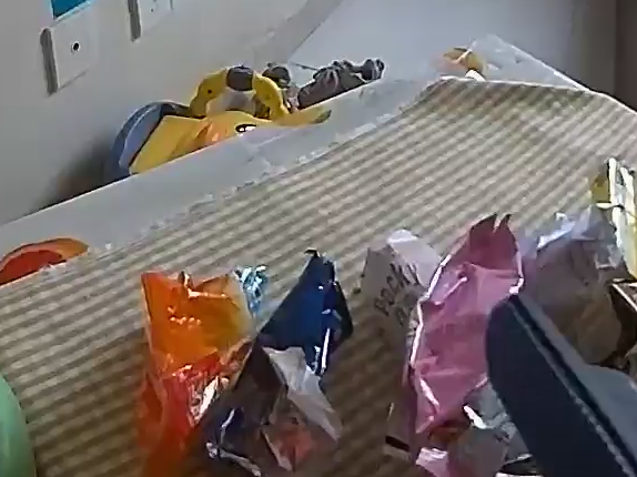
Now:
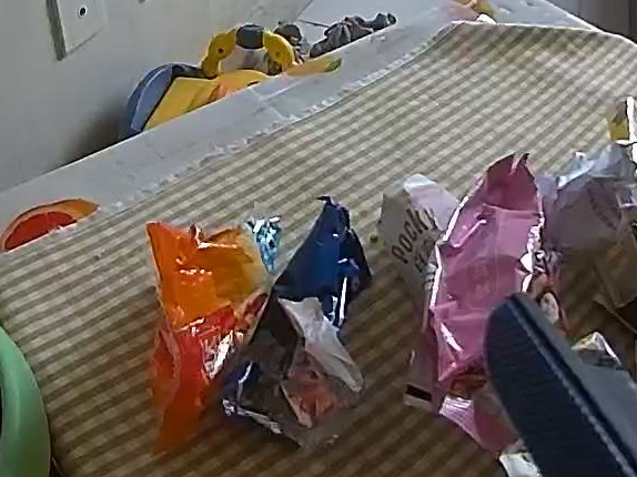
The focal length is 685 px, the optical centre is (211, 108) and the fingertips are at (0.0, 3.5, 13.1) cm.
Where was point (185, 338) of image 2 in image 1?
[174, 384]
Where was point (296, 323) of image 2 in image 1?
[280, 371]
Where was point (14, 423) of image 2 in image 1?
[3, 455]
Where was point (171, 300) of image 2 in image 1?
[161, 346]
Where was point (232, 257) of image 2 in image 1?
[220, 307]
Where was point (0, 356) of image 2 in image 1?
out of view
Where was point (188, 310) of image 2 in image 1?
[176, 356]
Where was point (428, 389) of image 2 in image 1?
[406, 440]
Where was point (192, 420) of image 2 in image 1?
[175, 463]
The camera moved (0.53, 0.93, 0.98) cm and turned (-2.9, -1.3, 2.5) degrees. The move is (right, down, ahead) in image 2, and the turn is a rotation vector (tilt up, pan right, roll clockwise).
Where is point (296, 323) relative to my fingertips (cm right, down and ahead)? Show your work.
Match in image 1: (280, 371)
Lens distortion: too large to triangulate
Estimated depth ≈ 29.6 cm
Right of the camera ≈ 3.8 cm
Down from the camera ≈ 9.7 cm
From the fingertips = (right, down, depth) - fingertips = (3.8, 9.7, 29.6) - (0.0, 3.5, 13.1) = (3.8, 6.2, 16.5) cm
Is that point where the fingertips would close? no
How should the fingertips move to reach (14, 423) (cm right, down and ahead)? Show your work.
Match in image 1: (3, 455)
Lens distortion: too large to triangulate
Estimated depth ≈ 26.7 cm
Right of the camera ≈ -8.6 cm
Down from the camera ≈ 13.7 cm
From the fingertips = (right, down, depth) - fingertips = (-8.6, 13.7, 26.7) - (0.0, 3.5, 13.1) = (-8.6, 10.2, 13.6) cm
Is that point where the fingertips would close? no
